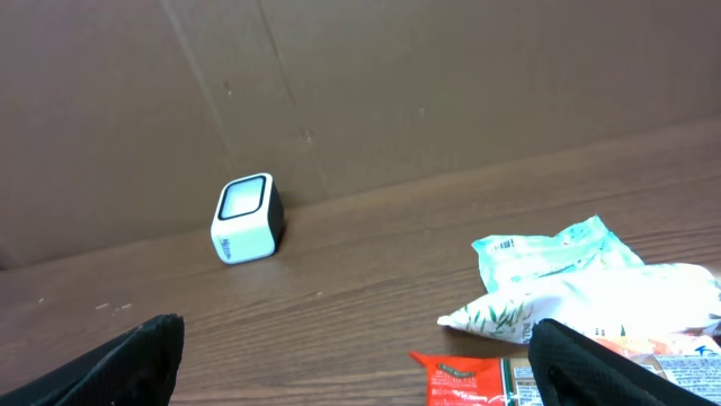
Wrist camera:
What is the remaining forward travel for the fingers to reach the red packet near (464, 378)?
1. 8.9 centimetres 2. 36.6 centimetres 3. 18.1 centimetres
1. 8.9 centimetres
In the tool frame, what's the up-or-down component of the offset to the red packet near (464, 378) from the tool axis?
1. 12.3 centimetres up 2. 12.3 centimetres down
2. 12.3 centimetres down
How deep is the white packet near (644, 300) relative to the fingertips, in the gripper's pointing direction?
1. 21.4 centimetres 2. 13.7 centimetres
2. 13.7 centimetres
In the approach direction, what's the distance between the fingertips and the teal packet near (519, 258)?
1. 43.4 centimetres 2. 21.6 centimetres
2. 21.6 centimetres
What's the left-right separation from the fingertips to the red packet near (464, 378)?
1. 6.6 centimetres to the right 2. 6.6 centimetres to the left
1. 6.6 centimetres to the right
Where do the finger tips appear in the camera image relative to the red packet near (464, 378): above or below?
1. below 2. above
2. above
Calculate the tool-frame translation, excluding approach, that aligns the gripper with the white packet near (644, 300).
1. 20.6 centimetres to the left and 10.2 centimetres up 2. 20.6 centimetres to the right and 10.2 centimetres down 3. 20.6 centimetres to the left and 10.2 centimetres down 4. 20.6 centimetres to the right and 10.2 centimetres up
2. 20.6 centimetres to the right and 10.2 centimetres down
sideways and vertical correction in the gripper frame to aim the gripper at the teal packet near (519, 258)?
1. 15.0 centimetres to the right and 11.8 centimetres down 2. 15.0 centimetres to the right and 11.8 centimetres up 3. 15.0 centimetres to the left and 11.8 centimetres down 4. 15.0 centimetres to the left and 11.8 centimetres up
1. 15.0 centimetres to the right and 11.8 centimetres down
